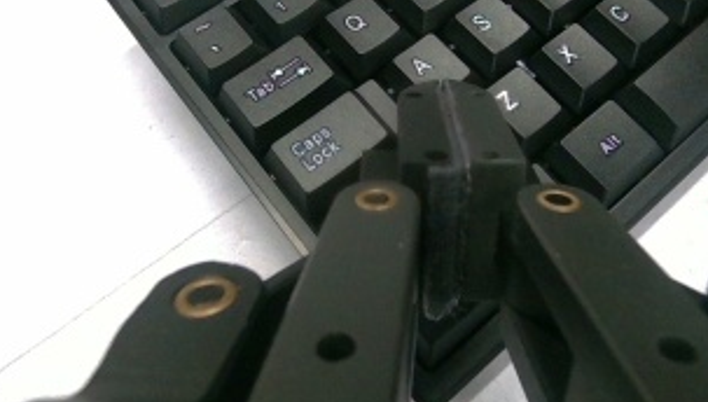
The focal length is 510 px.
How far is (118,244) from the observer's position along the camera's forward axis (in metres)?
0.12

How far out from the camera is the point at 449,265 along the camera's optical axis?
8.3 cm

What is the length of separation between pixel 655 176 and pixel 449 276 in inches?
2.21

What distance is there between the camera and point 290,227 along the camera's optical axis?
0.11 m

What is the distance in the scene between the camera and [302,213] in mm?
107

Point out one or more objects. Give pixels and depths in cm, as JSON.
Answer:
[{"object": "key", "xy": [424, 68], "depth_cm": 11.1}]

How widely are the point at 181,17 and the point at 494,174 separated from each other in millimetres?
89

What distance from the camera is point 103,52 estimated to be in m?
0.14

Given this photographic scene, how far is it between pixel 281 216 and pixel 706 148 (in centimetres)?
9.5

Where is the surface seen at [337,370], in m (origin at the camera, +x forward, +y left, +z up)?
(0.050, 0.001, -0.016)

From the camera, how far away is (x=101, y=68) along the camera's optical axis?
143mm

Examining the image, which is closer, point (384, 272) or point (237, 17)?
point (384, 272)

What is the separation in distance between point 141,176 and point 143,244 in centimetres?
1.8

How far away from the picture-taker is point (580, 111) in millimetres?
108

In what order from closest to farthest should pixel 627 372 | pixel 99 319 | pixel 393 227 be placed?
pixel 627 372, pixel 393 227, pixel 99 319

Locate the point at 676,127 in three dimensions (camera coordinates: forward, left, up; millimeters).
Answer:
(103, -70, 16)

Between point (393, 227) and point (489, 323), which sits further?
point (489, 323)

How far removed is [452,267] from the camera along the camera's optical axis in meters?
0.08
